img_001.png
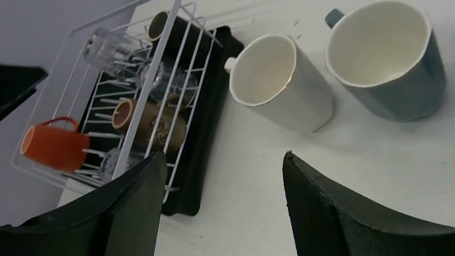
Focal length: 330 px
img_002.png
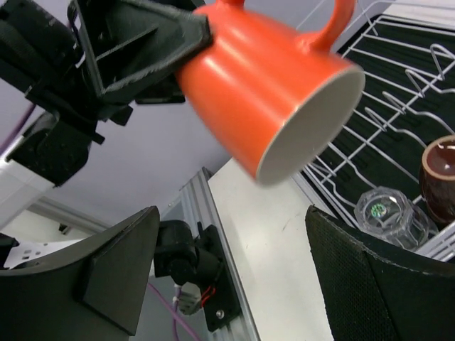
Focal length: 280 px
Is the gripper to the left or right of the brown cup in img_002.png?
left
